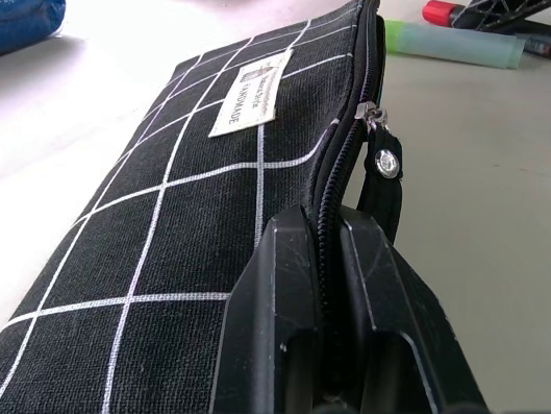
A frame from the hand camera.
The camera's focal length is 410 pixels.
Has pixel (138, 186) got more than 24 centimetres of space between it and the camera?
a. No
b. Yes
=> a
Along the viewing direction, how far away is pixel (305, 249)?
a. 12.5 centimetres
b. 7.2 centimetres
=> b
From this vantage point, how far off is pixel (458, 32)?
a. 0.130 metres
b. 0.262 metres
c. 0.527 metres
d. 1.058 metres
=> b
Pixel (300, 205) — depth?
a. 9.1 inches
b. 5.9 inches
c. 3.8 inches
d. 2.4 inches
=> c
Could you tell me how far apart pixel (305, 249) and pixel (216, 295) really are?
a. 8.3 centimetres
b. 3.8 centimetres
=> b
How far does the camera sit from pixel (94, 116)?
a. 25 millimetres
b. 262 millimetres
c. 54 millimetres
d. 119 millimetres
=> b
